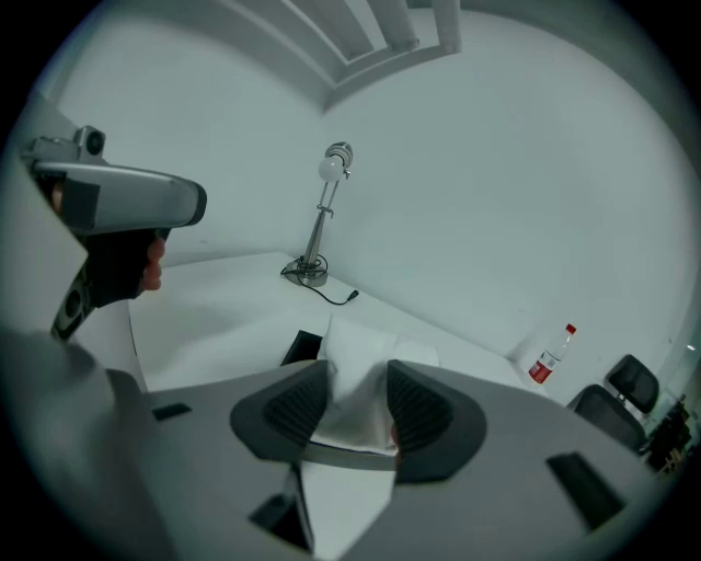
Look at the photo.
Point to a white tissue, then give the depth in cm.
<353, 356>, 11.2 centimetres
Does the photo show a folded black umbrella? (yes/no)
No.
